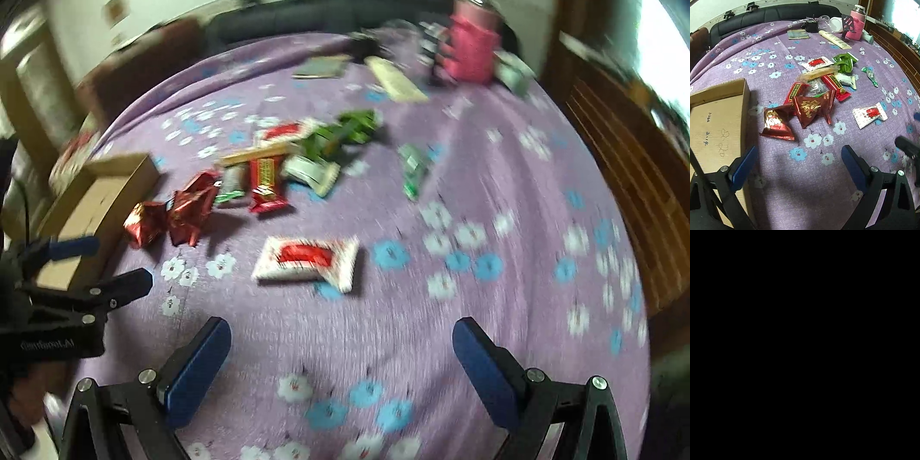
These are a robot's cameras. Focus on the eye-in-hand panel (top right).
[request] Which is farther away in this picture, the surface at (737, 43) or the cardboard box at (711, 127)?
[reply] The surface at (737, 43).
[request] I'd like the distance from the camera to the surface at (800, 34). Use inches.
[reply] 13.3 in.
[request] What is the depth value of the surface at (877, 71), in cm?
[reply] 25.3 cm.
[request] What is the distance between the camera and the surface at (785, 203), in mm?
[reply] 110 mm.
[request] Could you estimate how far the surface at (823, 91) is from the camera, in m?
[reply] 0.189 m.
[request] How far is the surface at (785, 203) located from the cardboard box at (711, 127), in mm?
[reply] 183 mm.
